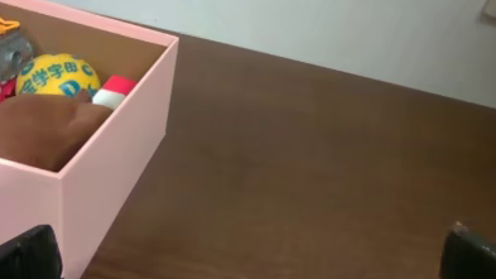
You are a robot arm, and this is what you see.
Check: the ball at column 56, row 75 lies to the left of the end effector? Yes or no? Yes.
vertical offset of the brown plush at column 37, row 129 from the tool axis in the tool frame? Down by 2.0 inches.
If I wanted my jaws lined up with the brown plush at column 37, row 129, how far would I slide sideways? Left by 5.4 inches.
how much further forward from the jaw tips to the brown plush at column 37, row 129 5.9 inches.
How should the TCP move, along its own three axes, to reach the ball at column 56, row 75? Left by 6.3 inches, down by 1.9 inches, forward by 9.1 inches.
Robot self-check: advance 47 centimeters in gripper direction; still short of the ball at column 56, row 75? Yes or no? No.
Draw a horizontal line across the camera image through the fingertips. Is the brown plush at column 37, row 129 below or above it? Above.
